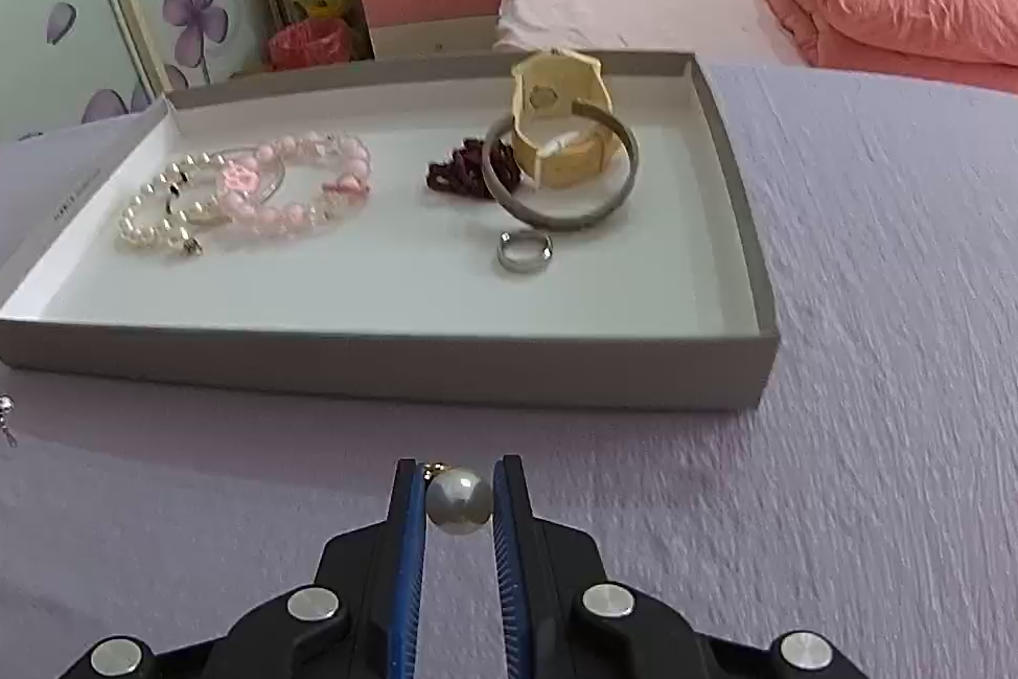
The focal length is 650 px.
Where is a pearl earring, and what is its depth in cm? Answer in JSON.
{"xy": [458, 502], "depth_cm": 12.3}
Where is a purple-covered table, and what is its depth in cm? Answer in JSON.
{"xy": [984, 423], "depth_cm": 16.4}
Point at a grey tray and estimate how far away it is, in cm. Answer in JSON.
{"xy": [378, 363], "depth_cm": 19.6}
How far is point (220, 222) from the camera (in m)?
0.304
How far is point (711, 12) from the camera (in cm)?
118.1
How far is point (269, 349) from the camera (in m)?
0.200
